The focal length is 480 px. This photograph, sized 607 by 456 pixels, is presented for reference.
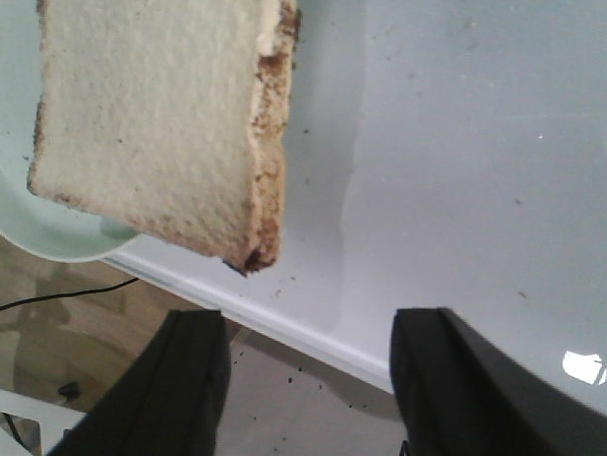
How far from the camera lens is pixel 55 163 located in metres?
0.18

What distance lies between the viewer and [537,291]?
14.9cm

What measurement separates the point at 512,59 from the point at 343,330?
0.10 metres

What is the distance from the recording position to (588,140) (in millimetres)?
137

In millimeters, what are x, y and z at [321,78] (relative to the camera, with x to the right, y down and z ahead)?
(6, -53, 169)

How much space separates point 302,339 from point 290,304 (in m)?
0.01

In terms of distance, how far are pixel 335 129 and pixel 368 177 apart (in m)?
0.02

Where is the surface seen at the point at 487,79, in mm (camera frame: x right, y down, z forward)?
(55, -45, 146)

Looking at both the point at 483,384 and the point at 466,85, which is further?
the point at 466,85

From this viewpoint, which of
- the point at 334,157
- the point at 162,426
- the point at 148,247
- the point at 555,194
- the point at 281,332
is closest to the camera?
the point at 162,426

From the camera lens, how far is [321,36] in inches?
6.59

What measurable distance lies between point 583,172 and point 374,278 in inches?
2.81

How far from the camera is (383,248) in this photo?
0.17 metres

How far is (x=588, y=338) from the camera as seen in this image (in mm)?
145

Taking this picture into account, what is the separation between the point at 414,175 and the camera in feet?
0.52

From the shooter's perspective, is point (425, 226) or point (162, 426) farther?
point (425, 226)

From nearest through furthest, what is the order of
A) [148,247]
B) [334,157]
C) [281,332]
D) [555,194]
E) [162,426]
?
1. [162,426]
2. [555,194]
3. [334,157]
4. [281,332]
5. [148,247]

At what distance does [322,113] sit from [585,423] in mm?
124

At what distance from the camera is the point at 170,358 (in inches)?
4.11

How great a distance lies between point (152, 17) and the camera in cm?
15.2

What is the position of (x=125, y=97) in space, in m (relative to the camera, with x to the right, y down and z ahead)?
(-0.060, -0.044, 0.162)

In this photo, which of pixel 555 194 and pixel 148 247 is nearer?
pixel 555 194

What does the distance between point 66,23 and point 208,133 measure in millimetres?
76
